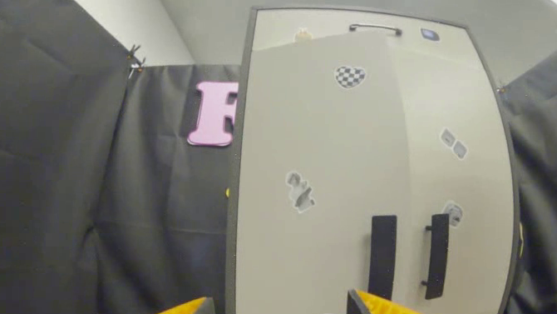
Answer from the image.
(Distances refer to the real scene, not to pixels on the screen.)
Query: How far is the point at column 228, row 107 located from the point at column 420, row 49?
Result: Approx. 806 millimeters
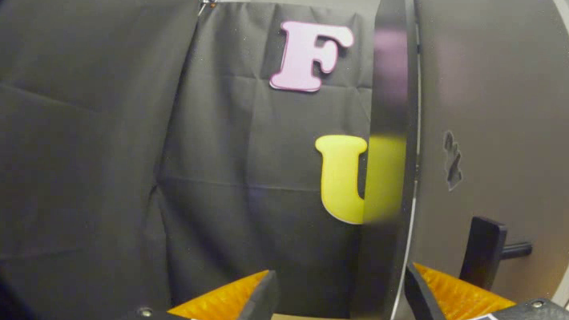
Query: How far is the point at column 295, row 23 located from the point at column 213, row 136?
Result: Approx. 600 millimeters
